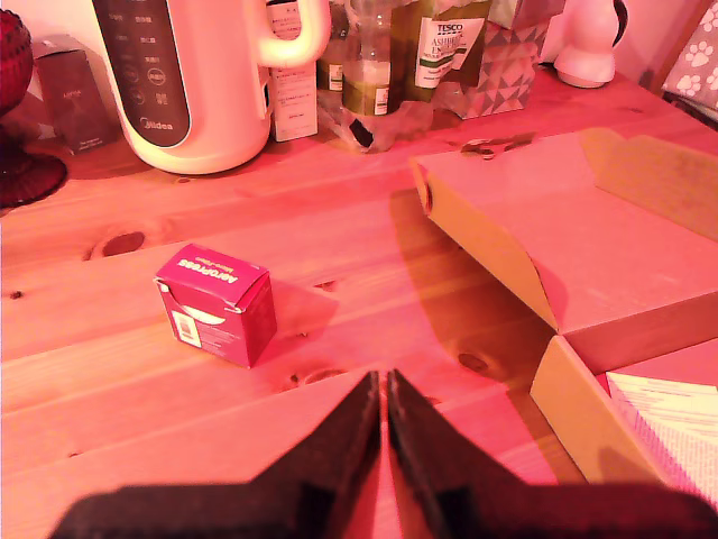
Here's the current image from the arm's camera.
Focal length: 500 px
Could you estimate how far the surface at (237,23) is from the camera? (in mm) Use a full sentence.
The surface at (237,23) lies at roughly 450 mm from the camera.
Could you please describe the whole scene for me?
A wooden table under a strong reddish tint holds a small AeroPress box and, on the right, an open cardboard box with printed paper inside. Along the back are a white Midea appliance with a handle, some bottles, and various other boxes and items. The dark jaws of a gripper reach in from the bottom edge.
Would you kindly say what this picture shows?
It shows a gripper's view of a knotty wooden table with a small AeroPress box, an open cardboard box, and a white Midea appliance and bottles at the back.
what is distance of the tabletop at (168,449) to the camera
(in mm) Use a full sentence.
Seen from the camera, the tabletop at (168,449) lies at a depth of 326 mm.
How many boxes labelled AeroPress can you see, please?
There is one box labelled AeroPress.
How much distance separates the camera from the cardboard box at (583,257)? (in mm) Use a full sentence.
Looking through the camera, the cardboard box at (583,257) is about 406 mm away.
